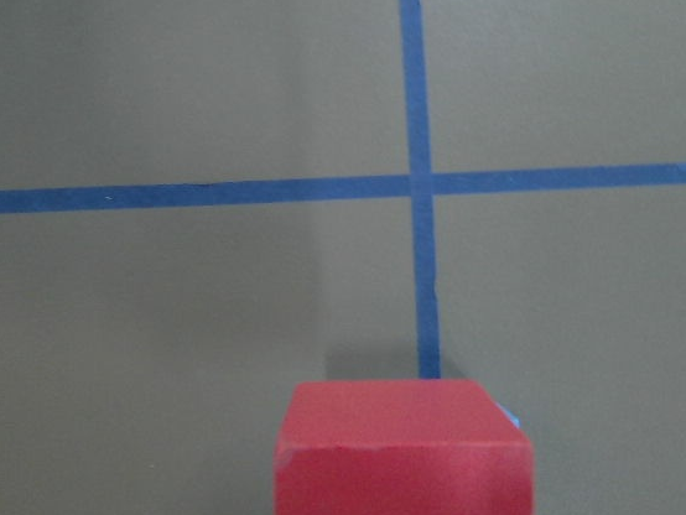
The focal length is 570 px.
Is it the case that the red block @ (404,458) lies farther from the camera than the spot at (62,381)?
No
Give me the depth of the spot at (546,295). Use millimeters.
256 mm
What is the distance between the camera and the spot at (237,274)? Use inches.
9.8 in
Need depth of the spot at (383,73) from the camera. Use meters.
0.250 m
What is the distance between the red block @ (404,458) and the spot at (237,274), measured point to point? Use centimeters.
12.4 cm
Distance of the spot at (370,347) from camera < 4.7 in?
No
